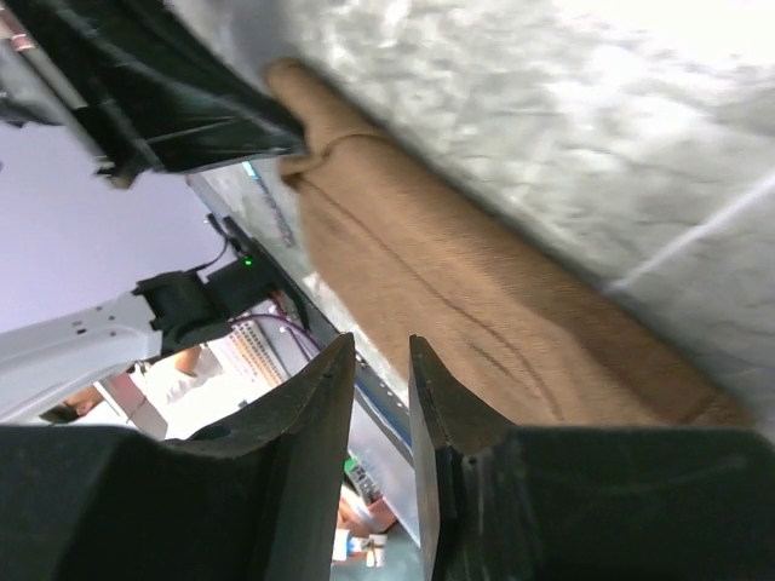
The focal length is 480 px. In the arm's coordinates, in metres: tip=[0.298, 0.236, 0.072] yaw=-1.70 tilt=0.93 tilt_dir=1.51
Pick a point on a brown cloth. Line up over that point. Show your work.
Brown cloth: at (418, 263)
Where the gripper would land: (486, 278)
Offset right in the image ≈ -0.040 m
Offset up in the image ≈ -0.032 m, ignoring height (the point only appears above the landing spot because of the viewpoint)
Image right, in the arm's axes = (cos(yaw), sin(yaw)) = (cos(-1.70), sin(-1.70)) = (-0.129, -0.992)
Image up, in the arm's axes = (-sin(yaw), cos(yaw)) = (0.992, -0.129)
Move = offset right × image right + offset up × image up = -0.040 × (-0.129, -0.992) + (-0.032) × (0.992, -0.129) = (-0.027, 0.044) m
Goal = tip + move = (0.298, 0.236) + (-0.027, 0.044) = (0.271, 0.280) m
Distance to move = √((-0.027)² + 0.044²) = 0.052 m
Lined up already (within 0.02 m)? 0.052 ≥ 0.02, so no
